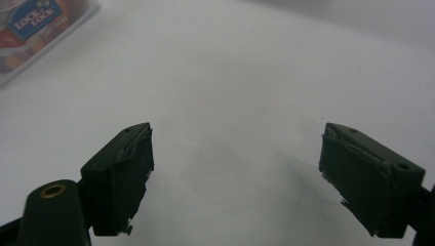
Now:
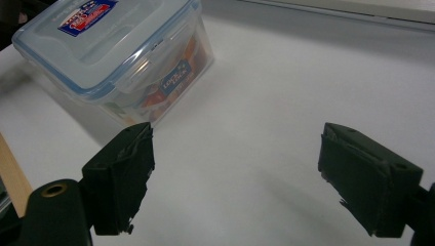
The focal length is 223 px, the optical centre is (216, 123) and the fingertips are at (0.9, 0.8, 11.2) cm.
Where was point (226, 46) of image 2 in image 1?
out of view
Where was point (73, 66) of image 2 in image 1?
out of view
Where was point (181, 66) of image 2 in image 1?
[42, 2]
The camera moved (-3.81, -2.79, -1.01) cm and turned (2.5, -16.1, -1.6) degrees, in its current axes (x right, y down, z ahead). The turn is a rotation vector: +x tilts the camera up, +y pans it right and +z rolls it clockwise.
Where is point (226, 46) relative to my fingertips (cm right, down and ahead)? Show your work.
Same point in image 1: out of view, so can't triangulate
Depth ≈ 22.9 cm
Right of the camera = (x - centre x) * depth / focal length = (226 - 216) * 22.9 / 223 = 1.0 cm
Down from the camera = (y - centre y) * depth / focal length = (46 - 123) * 22.9 / 223 = -7.9 cm
Offset = (right, down, depth) - fingertips = (1.0, -7.9, 22.9) - (0.9, 0.8, 11.2) = (0.1, -8.7, 11.7) cm
Would the fingertips close on that exact spot? no
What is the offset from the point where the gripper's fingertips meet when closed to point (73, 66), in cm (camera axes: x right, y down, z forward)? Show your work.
Same point in image 1: out of view, so can't triangulate
Depth ≈ 16.6 cm
Right of the camera ≈ -10.8 cm
Down from the camera ≈ -4.3 cm
Offset = (right, down, depth) - fingertips = (-10.8, -4.3, 16.6) - (0.9, 0.8, 11.2) = (-11.7, -5.1, 5.4) cm
Would the fingertips close on that exact spot? no
